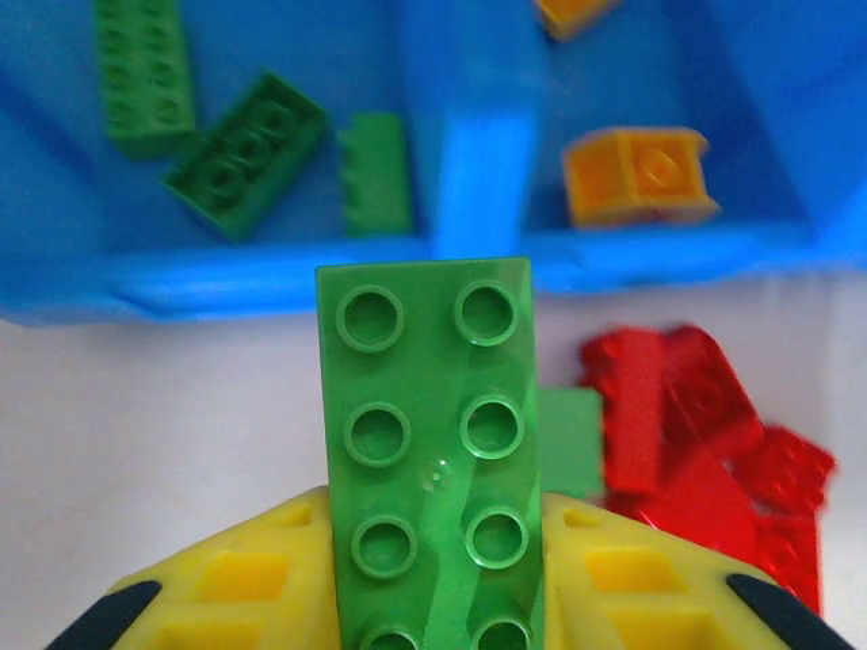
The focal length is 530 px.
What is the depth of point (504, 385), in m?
0.077
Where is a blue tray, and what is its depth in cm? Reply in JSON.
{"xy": [766, 75], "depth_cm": 22.0}
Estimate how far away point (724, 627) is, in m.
0.054
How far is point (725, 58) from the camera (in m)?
0.241
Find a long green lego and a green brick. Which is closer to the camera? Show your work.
Long green lego: pixel (426, 344), depth ≈ 7.6 cm
Green brick: pixel (239, 165), depth ≈ 21.0 cm
Comparison: 7.6 < 21.0
Closer: long green lego
